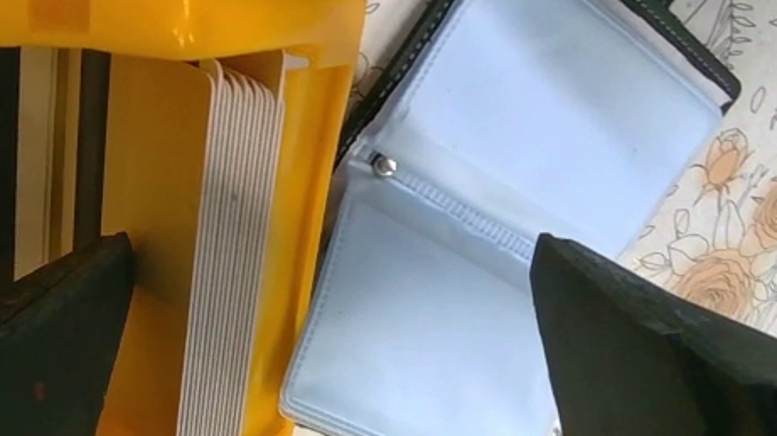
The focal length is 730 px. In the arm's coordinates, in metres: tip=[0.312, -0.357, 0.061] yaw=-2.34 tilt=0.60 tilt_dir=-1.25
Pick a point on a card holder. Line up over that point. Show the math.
Card holder: at (530, 127)
Where the gripper would land: (326, 240)
Gap right in the picture ≈ 0.065 m
Gap up in the picture ≈ 0.012 m
Picture right, in the arm's axes = (cos(yaw), sin(yaw)) = (cos(-2.34), sin(-2.34)) = (-0.696, -0.718)
Picture up, in the arm's axes = (-sin(yaw), cos(yaw)) = (0.718, -0.696)
Move = gap right × picture right + gap up × picture up = 0.065 × (-0.696, -0.718) + 0.012 × (0.718, -0.696) = (-0.037, -0.055) m
New position = tip + move = (0.312, -0.357) + (-0.037, -0.055) = (0.275, -0.412) m
Distance to move = √((-0.037)² + (-0.055)²) = 0.066 m
Lined up before the move (within 0.02 m)? 0.066 ≥ 0.02, so no
